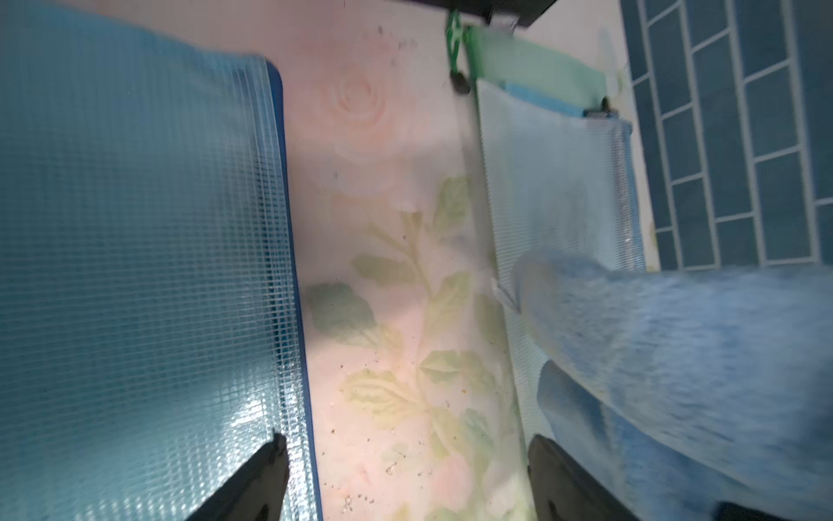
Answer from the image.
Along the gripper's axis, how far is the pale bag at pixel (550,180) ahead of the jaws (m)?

The pale bag at pixel (550,180): 0.218 m.

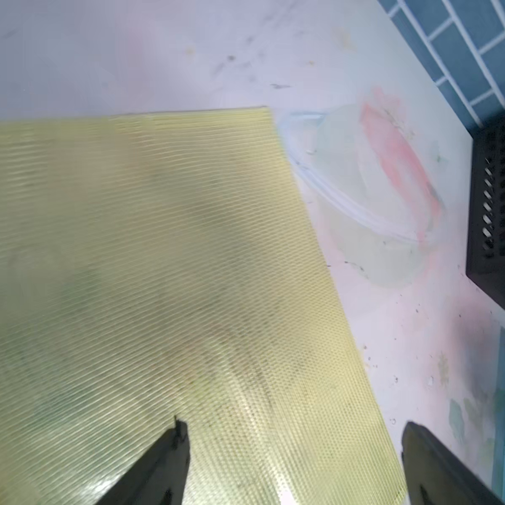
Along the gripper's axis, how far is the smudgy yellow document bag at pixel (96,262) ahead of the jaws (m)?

The smudgy yellow document bag at pixel (96,262): 0.078 m.

